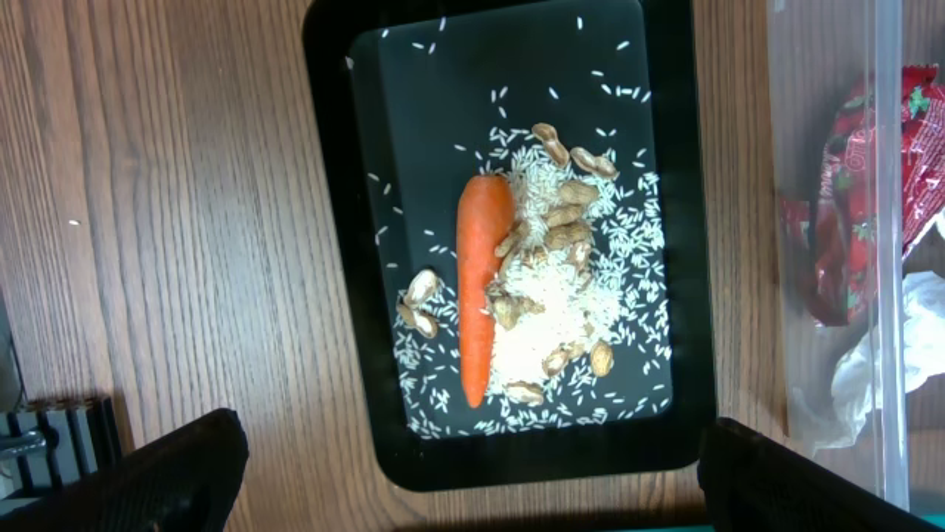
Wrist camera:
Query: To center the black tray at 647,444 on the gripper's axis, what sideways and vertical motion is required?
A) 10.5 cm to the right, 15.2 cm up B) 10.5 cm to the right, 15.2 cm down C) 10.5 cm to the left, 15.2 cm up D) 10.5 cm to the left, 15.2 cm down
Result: B
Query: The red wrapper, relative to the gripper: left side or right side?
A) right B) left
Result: A
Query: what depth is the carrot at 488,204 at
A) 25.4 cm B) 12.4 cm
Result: A
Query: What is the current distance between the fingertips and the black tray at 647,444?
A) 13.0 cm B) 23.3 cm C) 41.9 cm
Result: B
